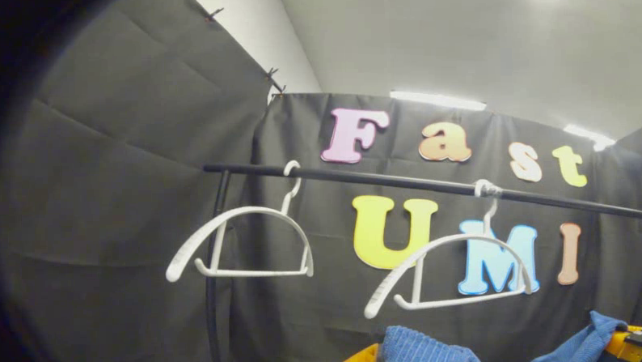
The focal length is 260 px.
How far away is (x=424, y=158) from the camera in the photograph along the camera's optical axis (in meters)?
1.019

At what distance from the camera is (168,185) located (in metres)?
0.789

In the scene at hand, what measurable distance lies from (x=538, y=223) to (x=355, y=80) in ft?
8.112

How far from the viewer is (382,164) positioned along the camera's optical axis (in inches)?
41.59

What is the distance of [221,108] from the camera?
1.019m

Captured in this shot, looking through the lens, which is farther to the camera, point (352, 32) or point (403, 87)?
point (403, 87)

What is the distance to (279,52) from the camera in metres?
1.740

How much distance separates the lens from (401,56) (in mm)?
2104

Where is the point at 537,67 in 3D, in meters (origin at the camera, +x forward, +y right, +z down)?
(1.471, 1.764, -1.257)

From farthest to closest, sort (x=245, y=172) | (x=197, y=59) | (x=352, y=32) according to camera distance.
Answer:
(x=352, y=32) > (x=197, y=59) > (x=245, y=172)

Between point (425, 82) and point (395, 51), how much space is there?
0.535 m

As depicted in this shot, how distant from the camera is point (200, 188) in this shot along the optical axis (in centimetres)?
92.6

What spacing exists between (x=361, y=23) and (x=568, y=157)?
192.8cm

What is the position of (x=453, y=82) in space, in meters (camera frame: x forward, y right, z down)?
(2.195, 1.246, -1.187)

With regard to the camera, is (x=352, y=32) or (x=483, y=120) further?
(x=352, y=32)

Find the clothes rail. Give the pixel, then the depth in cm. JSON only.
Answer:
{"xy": [433, 184], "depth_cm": 34.3}

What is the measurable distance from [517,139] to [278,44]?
175.1 cm

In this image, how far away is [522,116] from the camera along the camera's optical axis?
215.8 centimetres
